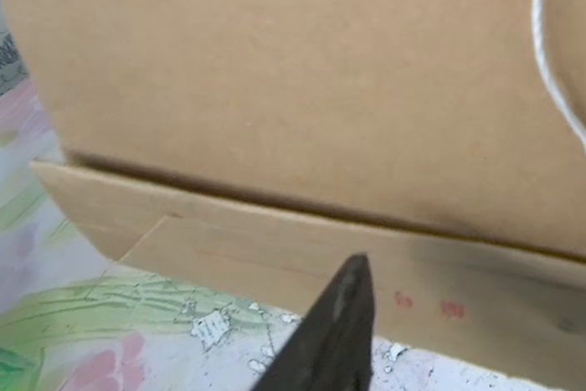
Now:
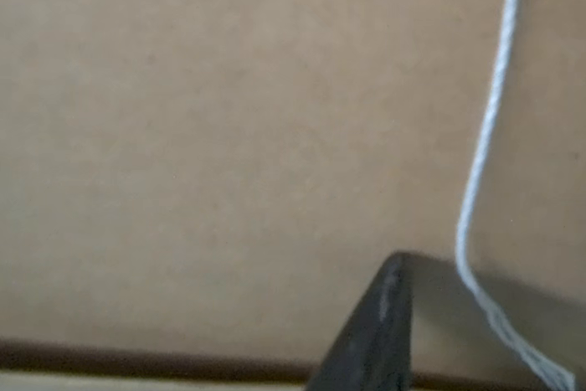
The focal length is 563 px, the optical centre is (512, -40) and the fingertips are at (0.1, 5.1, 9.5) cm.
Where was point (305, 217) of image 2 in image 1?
[420, 37]
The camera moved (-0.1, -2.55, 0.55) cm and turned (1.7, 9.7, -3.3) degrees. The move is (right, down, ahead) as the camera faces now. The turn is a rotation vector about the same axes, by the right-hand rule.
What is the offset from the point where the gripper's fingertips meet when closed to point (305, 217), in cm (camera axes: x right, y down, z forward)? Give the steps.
Same point in image 1: (420, 37)
Lens distortion: small
With the camera's turn undone = (420, 37) rotated by (-1.7, -9.7, 3.3) degrees = (313, 49)
Shift in y = 49 - 217 = -168 px
Pixels from centre = 49 - (-40) = 89 px
Depth = (focal length * move down - pixels from centre * move ahead) / shift = (563 * (-2.55) - 89 * 0.55) / (-168) = (-1435.65 - 48.95) / (-168) = -1484.6 / (-168) = 8.8 cm
Right of the camera ≈ -3.3 cm
Down from the camera ≈ 3.8 cm
From the fingertips = (right, down, depth) - fingertips = (-3.3, 3.8, 8.8) - (0.1, 5.1, 9.5) = (-3.4, -1.3, -0.7) cm
Would the fingertips close on that exact spot? maybe
